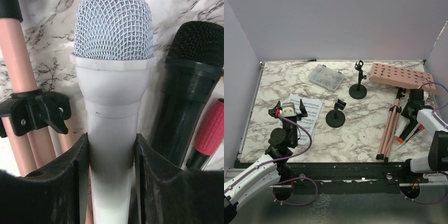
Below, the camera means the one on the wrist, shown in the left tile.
Query: How far is the fingertip position from the thin pink tripod legs seen at (13, 70)?
(A) 13.7 cm
(B) 6.8 cm
(C) 9.6 cm
(D) 4.7 cm
Result: C
Query: how far left-right is the black microphone seen at (192, 85) relative to the hand
(A) left: 5.9 cm
(B) right: 5.9 cm
Result: B
Query: Tell me the gap between the fingertips and the red-handled screwdriver seen at (215, 126).
(A) 18.0 cm
(B) 9.5 cm
(C) 5.0 cm
Result: B
Query: Are my finger tips less than 20 cm off from the white microphone seen at (113, 70)?
(A) Yes
(B) No
Result: A
Query: How far ahead, along the approach direction, is the black microphone seen at (192, 85) from the gripper fingers?
(A) 2.4 cm
(B) 3.5 cm
Result: A
